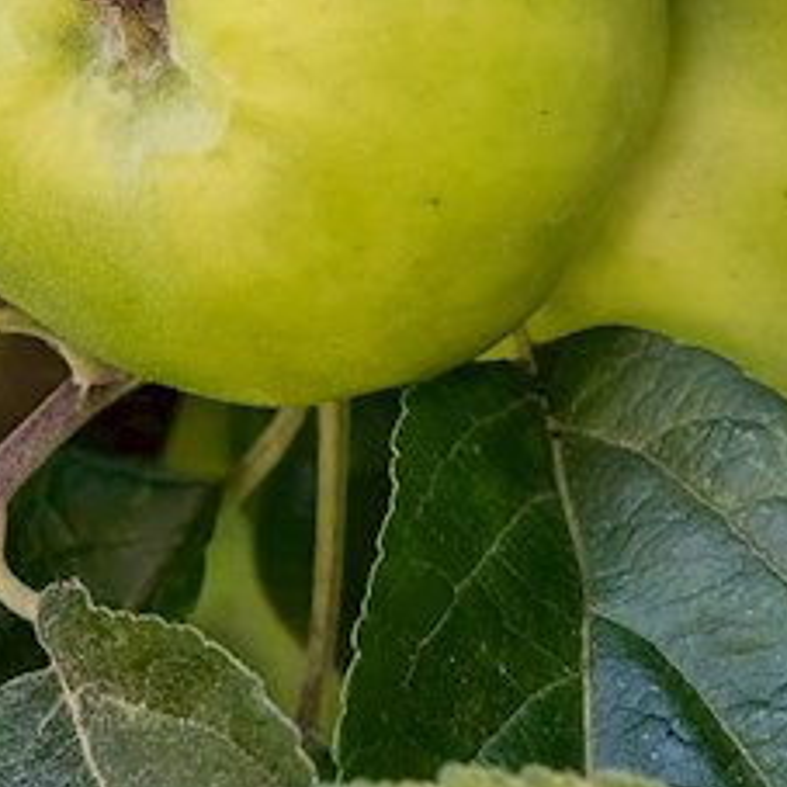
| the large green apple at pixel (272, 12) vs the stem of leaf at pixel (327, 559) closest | The large green apple |
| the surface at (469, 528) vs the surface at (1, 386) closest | The surface at (469, 528) |
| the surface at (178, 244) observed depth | 39.4 cm |
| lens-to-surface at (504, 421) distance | 43.2 cm |
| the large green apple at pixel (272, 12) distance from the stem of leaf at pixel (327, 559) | 11.8 cm |
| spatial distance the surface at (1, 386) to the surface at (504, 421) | 15.0 cm |
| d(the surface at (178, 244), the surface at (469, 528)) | 4.6 cm |
